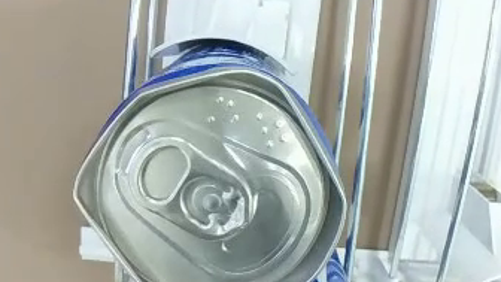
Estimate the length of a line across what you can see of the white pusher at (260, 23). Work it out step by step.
Real size ≈ 3.2 cm
Opposite edges: (214, 7), (287, 33)
Apparent size = √((287 − 214)² + (33 − 7)²) = 77 px
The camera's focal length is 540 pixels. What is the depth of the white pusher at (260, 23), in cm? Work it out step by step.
Depth = focal length × real size ÷ apparent size = 540 × 3.2 ÷ 77 = 22.4 cm
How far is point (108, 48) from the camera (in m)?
0.231
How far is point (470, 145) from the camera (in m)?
0.239
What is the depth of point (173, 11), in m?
0.221
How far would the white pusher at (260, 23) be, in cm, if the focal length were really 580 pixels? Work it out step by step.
Depth = focal length × real size ÷ apparent size = 580 × 3.2 ÷ 77 = 24.1 cm
